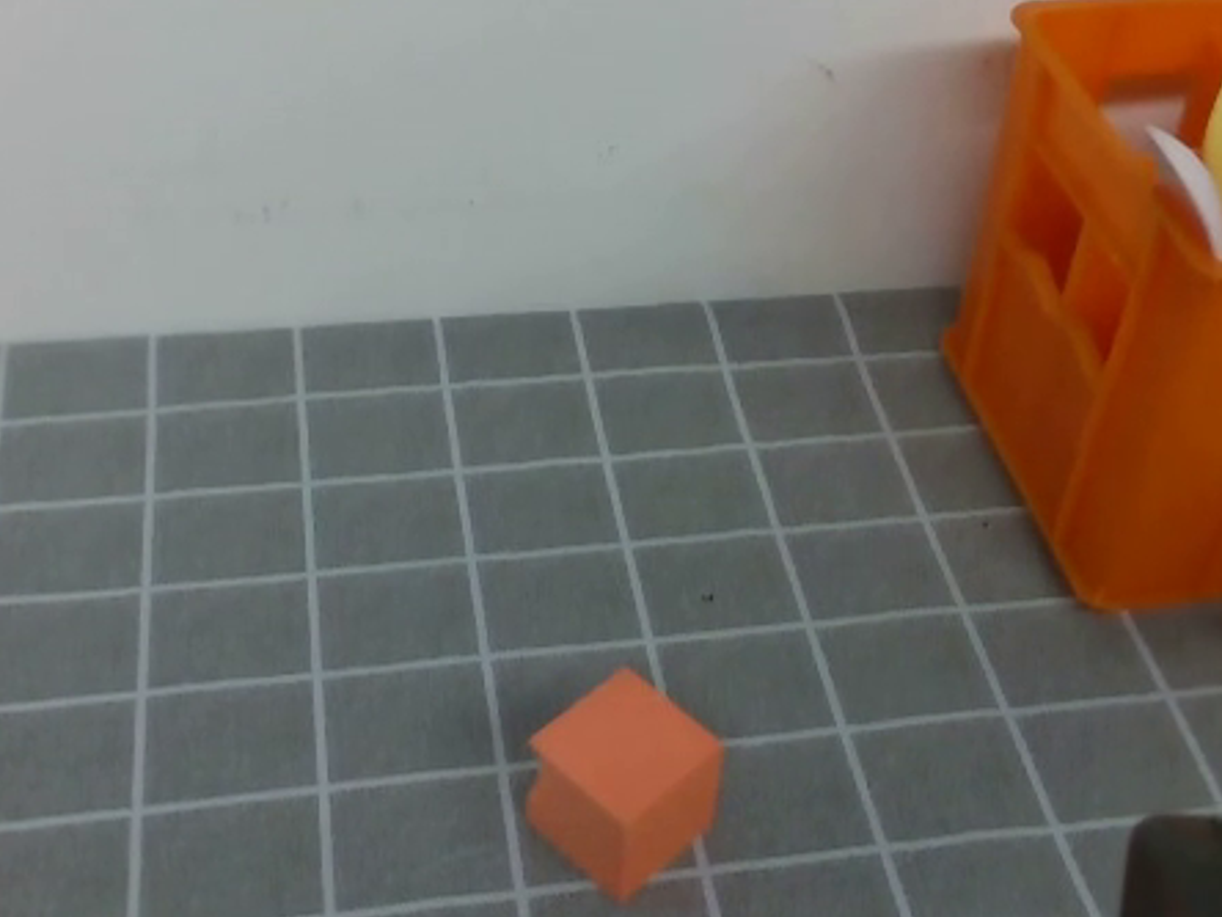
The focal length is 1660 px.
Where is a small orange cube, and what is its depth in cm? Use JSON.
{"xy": [623, 797], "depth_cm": 42.1}
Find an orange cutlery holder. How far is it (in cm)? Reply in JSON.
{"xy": [1193, 452], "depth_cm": 47.4}
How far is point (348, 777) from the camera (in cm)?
46.6
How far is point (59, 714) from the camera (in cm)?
47.8
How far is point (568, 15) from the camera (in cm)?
53.7
